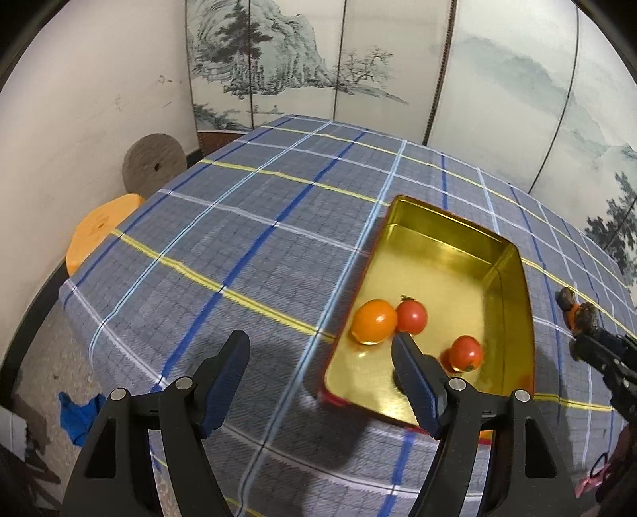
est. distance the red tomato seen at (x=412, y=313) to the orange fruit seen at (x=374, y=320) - 36mm.
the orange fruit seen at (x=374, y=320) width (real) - 39mm.
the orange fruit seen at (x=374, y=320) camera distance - 182mm.
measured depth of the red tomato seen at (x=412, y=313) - 191mm.
